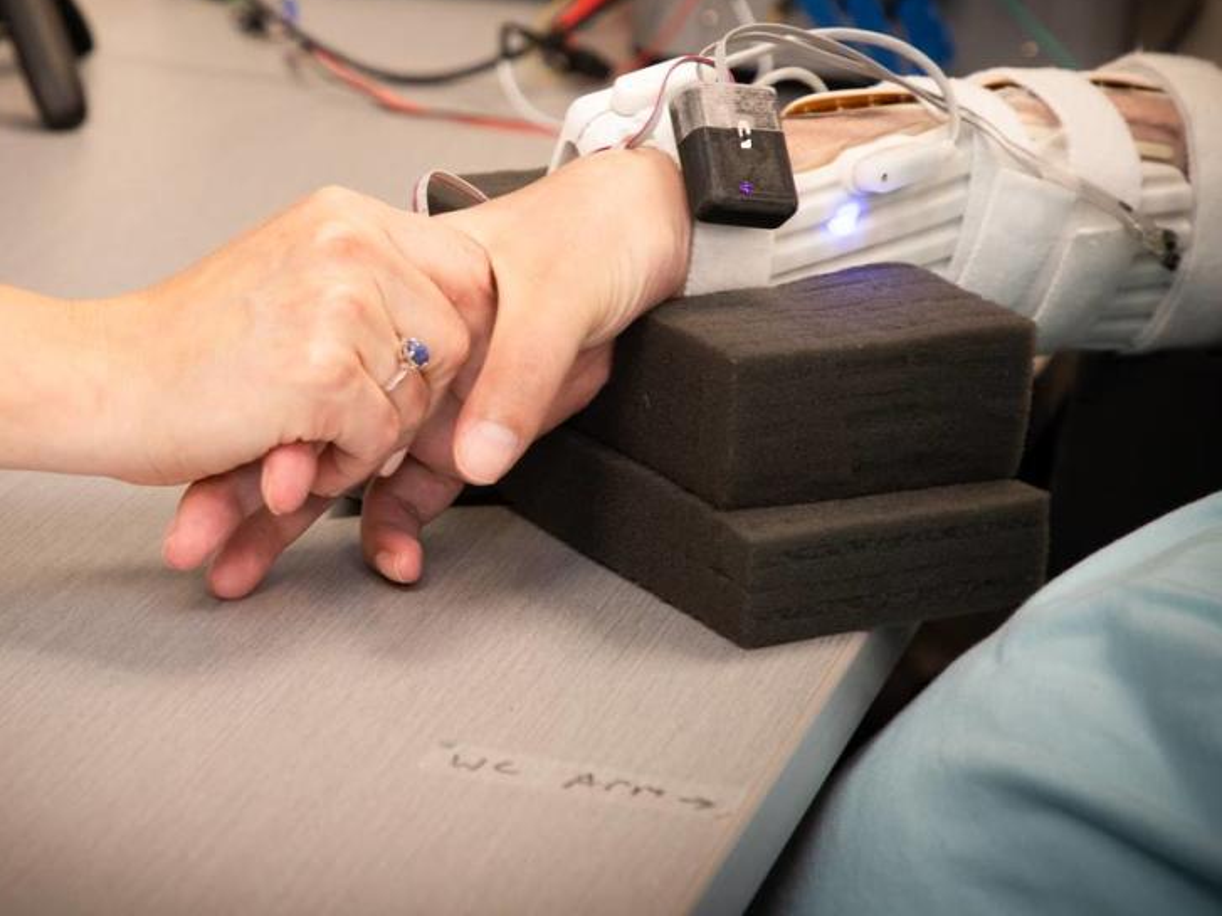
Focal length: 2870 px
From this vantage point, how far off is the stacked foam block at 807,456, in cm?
Approximately 93.8 cm.
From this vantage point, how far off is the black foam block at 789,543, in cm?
Approximately 91.9 cm.
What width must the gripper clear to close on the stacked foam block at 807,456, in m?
Close to 0.115 m.
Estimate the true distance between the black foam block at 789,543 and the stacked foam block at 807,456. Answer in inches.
They're about 1.3 in apart.
